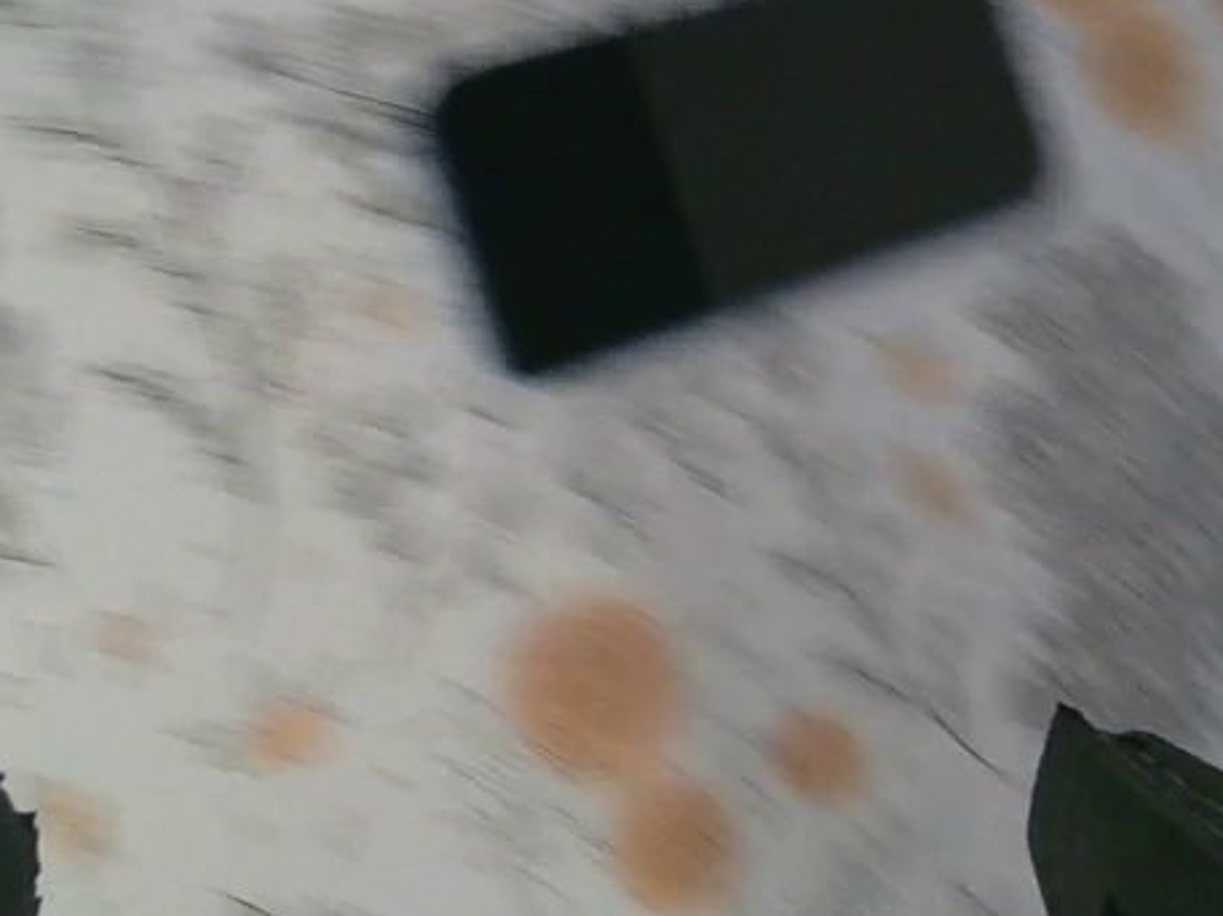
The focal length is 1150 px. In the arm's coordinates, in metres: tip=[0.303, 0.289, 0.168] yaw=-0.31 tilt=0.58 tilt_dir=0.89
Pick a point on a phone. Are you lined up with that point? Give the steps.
Phone: pixel (697, 156)
Going straight down, the gripper lands at: (400, 626)
Error right in the picture ≈ 0.065 m
Error up in the picture ≈ 0.103 m
Picture right, in the arm's axes = (cos(yaw), sin(yaw)) = (cos(-0.31), sin(-0.31)) = (0.952, -0.305)
Picture up, in the arm's axes = (-sin(yaw), cos(yaw)) = (0.305, 0.952)
Move = error right × picture right + error up × picture up = 0.065 × (0.952, -0.305) + 0.103 × (0.305, 0.952) = (0.093, 0.078) m
New position = tip + move = (0.303, 0.289) + (0.093, 0.078) = (0.396, 0.367) m
Length of the move = √(0.093² + 0.078²) = 0.121 m
Lined up (within 0.02 m)? 0.121 ≥ 0.02, so no
